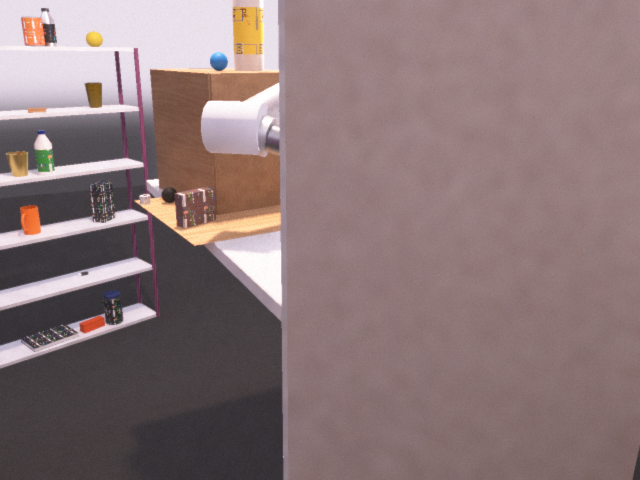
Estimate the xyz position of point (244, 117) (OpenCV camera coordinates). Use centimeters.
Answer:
(-14.6, -23.6, 111.3)

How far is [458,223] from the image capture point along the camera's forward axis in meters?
0.94

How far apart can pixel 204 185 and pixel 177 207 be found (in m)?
0.14

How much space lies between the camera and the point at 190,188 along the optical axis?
144.5cm

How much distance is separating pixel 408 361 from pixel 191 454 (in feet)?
3.95

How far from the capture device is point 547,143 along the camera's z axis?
3.221 ft

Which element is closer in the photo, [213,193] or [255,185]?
[213,193]

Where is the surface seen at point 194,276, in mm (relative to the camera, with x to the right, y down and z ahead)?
(-743, 216, 3412)

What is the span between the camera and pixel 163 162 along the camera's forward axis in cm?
156.0

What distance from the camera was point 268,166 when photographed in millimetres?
1405

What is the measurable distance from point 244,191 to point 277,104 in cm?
27.2

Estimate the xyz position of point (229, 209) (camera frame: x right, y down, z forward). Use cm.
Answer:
(-21.5, -7.3, 137.1)

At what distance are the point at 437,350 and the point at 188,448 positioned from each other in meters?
1.24

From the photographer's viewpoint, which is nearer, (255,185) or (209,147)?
(209,147)

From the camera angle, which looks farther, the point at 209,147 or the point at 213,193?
the point at 213,193

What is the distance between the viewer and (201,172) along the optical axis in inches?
54.20

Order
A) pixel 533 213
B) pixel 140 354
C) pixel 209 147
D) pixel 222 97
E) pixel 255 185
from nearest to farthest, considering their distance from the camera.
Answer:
pixel 533 213 < pixel 209 147 < pixel 222 97 < pixel 255 185 < pixel 140 354

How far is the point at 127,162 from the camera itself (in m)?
2.67

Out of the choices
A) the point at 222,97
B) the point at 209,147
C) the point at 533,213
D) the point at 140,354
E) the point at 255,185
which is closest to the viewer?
the point at 533,213

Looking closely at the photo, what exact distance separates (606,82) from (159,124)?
42.04 inches

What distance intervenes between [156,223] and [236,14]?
3243 millimetres

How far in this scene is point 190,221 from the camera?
4.135 feet

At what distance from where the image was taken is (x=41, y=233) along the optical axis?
2.46 meters
